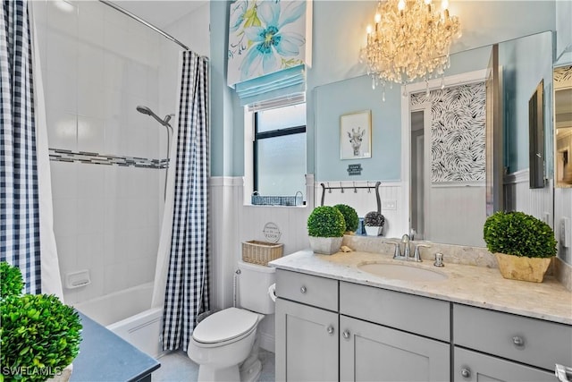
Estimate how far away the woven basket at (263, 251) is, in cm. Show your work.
Opposite edges: (241, 250), (283, 255)
Physical size ≈ 31.2 cm
Size in pixels = sqrt((283 - 241)^2 + (255 - 250)^2) = 42 px
Focal length ≈ 270 px
Distance from the camera = focal length * physical size / size in pixels = 270 * 31.2 / 42 = 200.6 cm
